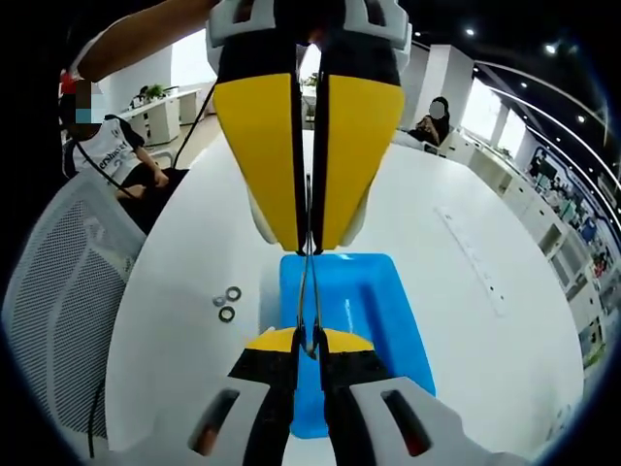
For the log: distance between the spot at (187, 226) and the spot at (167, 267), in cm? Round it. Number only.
8
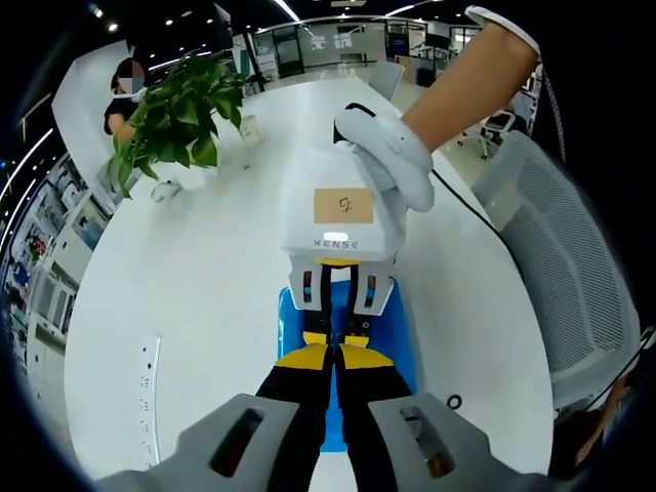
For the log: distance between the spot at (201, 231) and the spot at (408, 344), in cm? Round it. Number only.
40
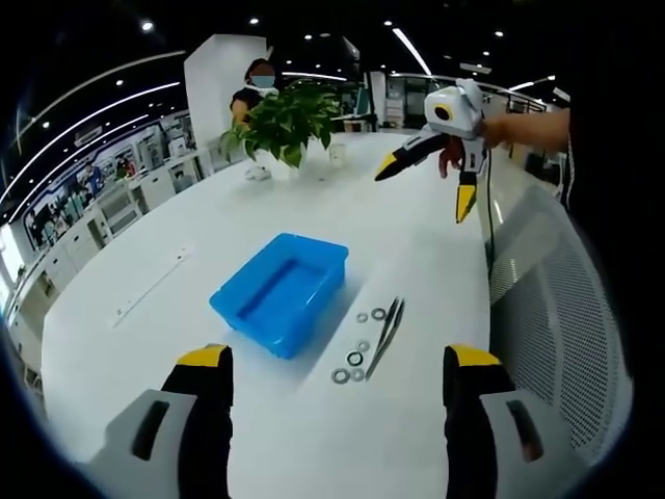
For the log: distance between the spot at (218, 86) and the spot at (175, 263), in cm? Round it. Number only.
307
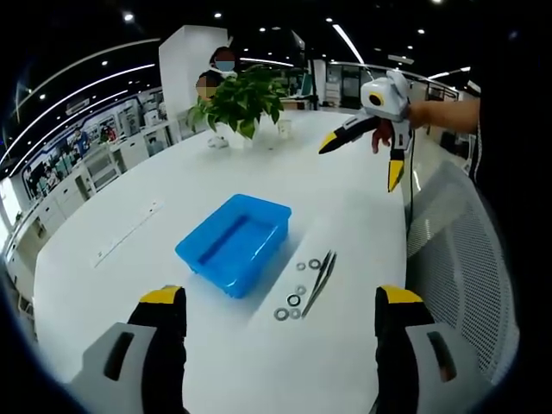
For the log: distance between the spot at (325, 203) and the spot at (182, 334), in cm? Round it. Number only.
37
